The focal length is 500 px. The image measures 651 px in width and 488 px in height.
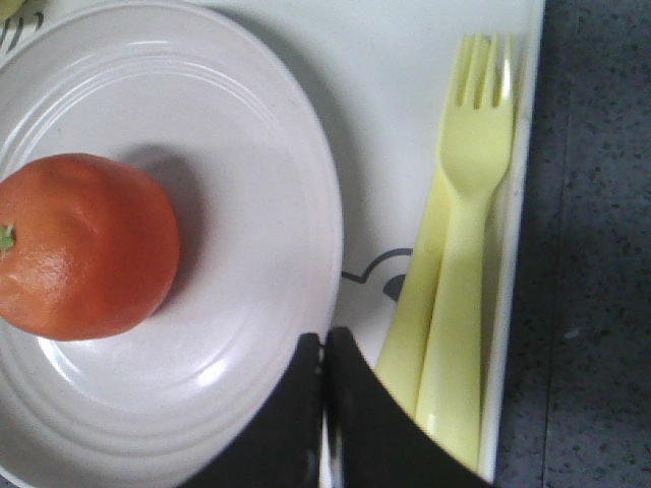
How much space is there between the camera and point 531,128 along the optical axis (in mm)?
181

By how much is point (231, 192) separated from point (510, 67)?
11.5 cm

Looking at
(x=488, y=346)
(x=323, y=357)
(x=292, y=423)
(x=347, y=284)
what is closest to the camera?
(x=292, y=423)

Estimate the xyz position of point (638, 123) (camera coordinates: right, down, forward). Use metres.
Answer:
(0.107, -0.037, 0.172)

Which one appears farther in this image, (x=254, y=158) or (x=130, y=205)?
(x=254, y=158)

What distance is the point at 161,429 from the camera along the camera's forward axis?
20.5 centimetres

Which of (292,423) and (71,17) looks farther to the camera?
(71,17)

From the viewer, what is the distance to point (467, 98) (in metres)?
0.175

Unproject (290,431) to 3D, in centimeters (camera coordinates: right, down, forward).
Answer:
(-0.5, 2.9, 7.4)

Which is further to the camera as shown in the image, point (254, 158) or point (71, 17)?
point (71, 17)

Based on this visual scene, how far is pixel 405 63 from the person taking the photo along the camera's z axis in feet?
0.633

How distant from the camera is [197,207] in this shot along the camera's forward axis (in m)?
0.213

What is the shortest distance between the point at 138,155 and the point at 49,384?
109 millimetres

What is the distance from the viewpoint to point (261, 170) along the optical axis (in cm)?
20.6

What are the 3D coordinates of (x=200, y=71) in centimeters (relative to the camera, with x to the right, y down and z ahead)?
(-5.3, -7.0, 21.9)

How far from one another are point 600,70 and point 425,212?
78 millimetres

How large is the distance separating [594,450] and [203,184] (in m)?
0.174

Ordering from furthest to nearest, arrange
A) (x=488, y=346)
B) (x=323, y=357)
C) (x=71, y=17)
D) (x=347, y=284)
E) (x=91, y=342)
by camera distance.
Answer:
1. (x=71, y=17)
2. (x=91, y=342)
3. (x=347, y=284)
4. (x=488, y=346)
5. (x=323, y=357)

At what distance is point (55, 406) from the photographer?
0.221 meters

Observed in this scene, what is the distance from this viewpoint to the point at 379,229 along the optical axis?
0.189 meters

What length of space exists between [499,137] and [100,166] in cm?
13.6

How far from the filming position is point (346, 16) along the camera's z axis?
20.2 centimetres

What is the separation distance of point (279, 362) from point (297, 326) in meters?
0.016
